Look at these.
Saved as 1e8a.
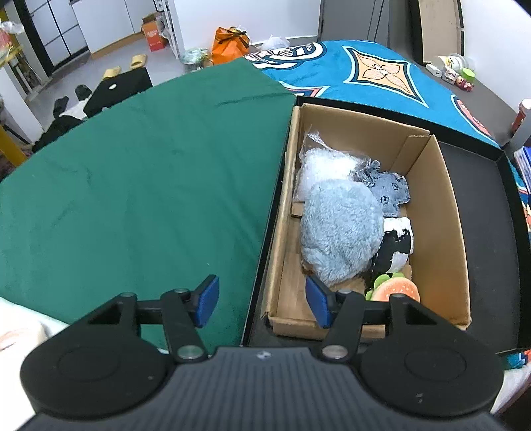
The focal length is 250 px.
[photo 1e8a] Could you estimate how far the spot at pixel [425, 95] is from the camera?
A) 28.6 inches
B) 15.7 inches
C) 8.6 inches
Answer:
B
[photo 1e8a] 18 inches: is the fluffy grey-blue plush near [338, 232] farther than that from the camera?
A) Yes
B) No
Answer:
B
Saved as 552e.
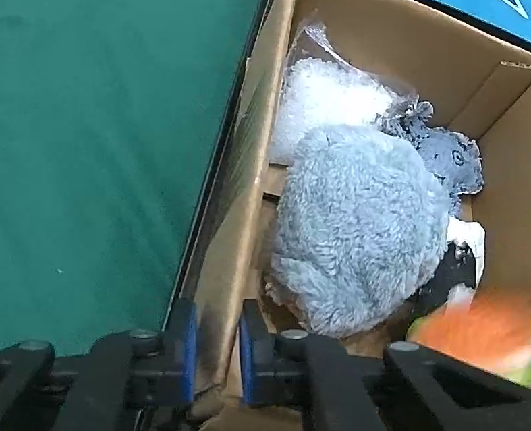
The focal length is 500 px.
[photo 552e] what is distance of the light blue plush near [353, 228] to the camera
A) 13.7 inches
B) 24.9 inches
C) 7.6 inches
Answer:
C
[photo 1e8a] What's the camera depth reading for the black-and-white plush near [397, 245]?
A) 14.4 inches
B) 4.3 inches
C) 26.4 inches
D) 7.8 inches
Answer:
D
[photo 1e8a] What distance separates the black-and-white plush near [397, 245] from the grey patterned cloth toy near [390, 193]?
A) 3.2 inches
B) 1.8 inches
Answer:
A
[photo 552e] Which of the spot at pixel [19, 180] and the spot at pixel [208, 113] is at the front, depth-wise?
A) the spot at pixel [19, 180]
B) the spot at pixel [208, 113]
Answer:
A
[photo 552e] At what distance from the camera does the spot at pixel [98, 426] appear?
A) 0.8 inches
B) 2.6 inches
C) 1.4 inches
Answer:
B
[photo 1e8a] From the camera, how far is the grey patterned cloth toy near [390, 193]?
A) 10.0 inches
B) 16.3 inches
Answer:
A
